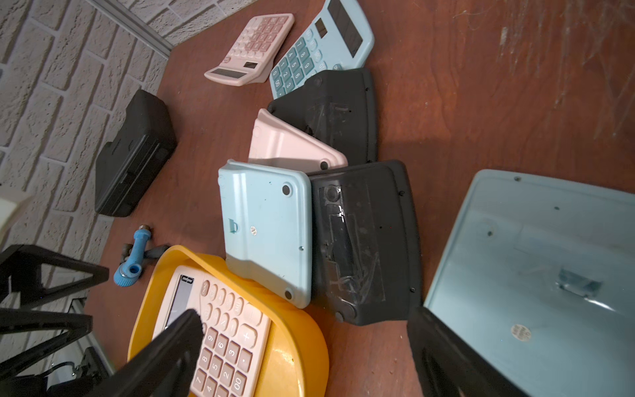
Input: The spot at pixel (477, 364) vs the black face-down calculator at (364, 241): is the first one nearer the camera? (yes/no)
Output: Yes.
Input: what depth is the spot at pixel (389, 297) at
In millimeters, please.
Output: 168 mm.
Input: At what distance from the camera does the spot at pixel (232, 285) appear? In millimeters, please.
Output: 204 mm.
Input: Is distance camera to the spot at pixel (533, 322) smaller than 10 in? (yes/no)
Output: Yes.
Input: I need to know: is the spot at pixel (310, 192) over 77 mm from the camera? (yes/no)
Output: Yes.
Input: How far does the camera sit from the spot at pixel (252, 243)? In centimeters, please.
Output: 22.6 cm.
